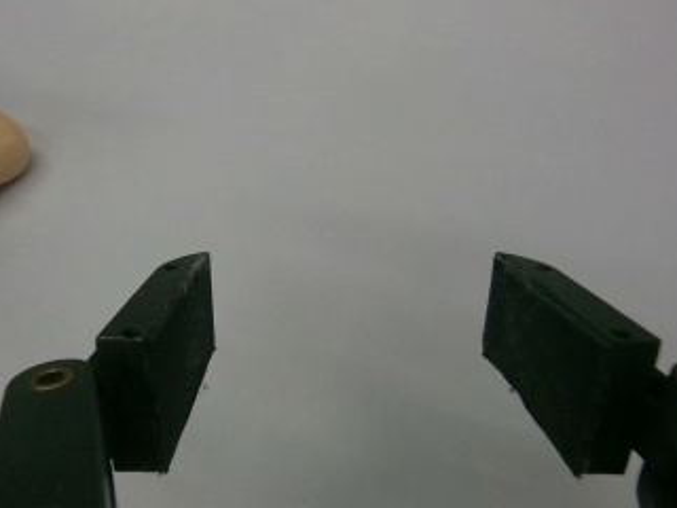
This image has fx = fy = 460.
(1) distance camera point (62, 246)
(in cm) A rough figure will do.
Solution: Roughly 18 cm from the viewpoint.
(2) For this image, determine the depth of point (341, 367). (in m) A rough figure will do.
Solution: That's 0.15 m.
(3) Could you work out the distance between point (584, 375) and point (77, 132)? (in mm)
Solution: Somewhere around 242 mm.
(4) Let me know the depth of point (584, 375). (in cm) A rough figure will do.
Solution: I'd estimate 7 cm.
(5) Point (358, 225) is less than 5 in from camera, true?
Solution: no
